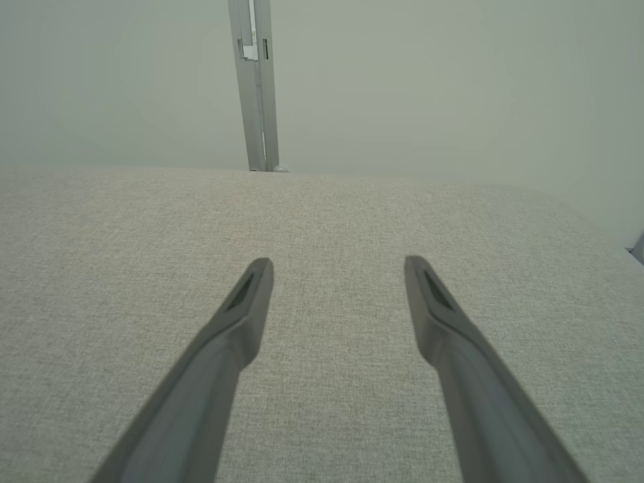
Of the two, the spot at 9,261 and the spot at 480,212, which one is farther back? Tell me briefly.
That would be the spot at 480,212.

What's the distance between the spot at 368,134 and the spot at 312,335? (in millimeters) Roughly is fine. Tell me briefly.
roughly 522 mm

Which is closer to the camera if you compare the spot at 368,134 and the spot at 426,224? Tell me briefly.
the spot at 426,224

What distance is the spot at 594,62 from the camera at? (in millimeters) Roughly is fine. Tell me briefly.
About 561 mm.

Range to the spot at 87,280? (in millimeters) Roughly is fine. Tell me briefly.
259 mm, roughly.

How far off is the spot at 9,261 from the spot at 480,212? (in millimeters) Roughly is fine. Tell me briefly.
About 462 mm, straight-line.

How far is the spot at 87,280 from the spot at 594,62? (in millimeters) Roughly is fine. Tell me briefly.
About 819 mm.

